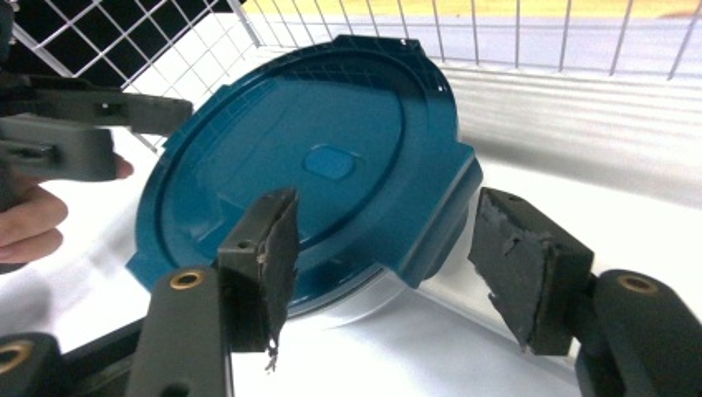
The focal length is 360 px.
Q1. In this photo, does the glossy teal plastic lid at [307, 166] lie less than 7cm from the point the shot was taken from? True or false?
A1. False.

Q2. In this photo, does point [615, 255] lie less than 6.4cm from the point the shot was taken from? True or false?
A2. False.

Q3. In this photo, does point [610, 85] lie less than 9cm from the point the shot was taken from? True or false?
A3. False.

Q4. In this photo, does point [118, 308] lie less than 10cm from the point the shot was taken from? True or false?
A4. False.

